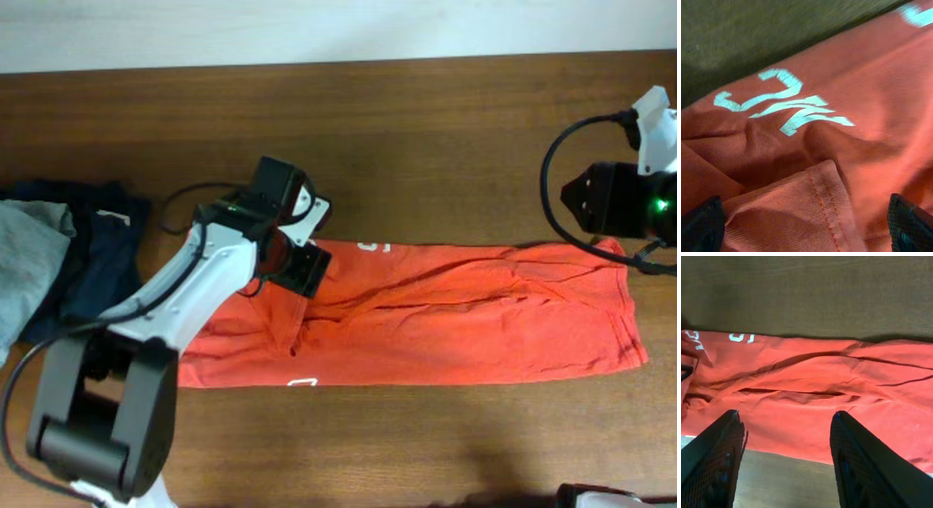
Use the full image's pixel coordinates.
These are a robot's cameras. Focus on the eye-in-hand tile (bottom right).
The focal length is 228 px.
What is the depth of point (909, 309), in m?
0.348
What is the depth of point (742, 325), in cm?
45.0
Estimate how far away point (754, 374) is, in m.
0.436
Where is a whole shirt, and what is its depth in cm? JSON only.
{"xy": [844, 389], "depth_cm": 37.7}
